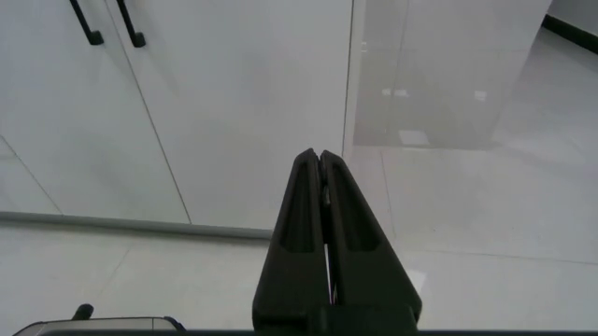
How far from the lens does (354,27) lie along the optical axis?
46.0 centimetres

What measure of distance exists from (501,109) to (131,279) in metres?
1.327

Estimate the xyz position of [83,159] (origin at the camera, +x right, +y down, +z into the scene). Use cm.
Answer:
(-49.5, -2.4, 70.9)

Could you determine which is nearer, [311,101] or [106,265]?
[311,101]

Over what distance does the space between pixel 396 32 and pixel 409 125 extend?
371 mm

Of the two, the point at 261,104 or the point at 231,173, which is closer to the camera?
the point at 261,104

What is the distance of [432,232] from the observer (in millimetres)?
883

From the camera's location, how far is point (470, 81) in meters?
1.069

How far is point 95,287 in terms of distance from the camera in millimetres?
795

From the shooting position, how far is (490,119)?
3.775ft

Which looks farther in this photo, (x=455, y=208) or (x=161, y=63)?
(x=455, y=208)

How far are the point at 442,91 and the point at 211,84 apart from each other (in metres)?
0.890

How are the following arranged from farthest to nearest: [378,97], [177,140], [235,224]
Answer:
[378,97], [235,224], [177,140]

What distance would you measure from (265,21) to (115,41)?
0.267 meters

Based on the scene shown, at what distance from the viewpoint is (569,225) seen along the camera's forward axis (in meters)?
0.885

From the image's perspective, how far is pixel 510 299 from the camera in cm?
73.1

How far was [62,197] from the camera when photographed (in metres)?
0.814

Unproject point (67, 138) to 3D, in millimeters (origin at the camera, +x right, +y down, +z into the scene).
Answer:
(-508, -68, 675)

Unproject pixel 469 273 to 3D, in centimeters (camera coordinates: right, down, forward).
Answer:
(44.9, 27.0, 79.3)

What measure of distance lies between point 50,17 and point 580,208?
4.572 feet

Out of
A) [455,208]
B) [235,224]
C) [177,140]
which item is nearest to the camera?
[177,140]

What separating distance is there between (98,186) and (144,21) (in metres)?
0.461

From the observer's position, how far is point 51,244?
2.956ft
